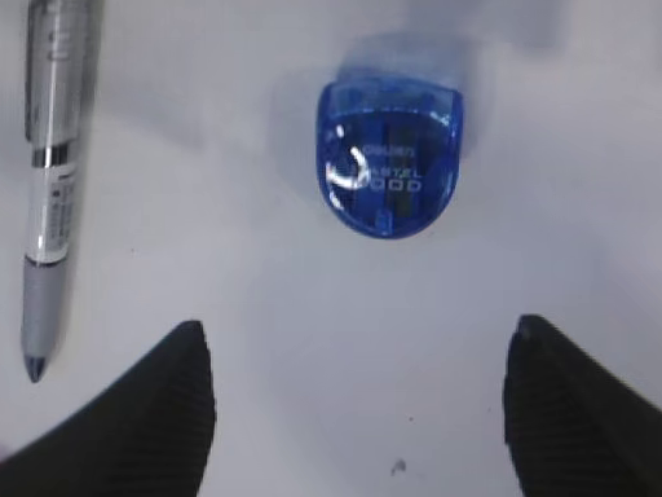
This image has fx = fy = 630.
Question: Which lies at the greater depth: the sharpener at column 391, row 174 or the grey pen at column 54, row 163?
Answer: the grey pen

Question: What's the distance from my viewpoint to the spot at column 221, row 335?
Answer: around 21.6 centimeters

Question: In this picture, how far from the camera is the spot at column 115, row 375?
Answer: around 23.4 centimeters

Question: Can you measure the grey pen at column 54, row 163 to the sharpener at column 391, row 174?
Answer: around 9.5 centimeters

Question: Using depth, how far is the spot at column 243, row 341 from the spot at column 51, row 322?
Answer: around 6.2 centimeters

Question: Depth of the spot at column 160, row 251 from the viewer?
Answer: around 20.2 centimeters

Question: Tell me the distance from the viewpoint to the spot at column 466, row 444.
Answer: around 22.5 centimeters

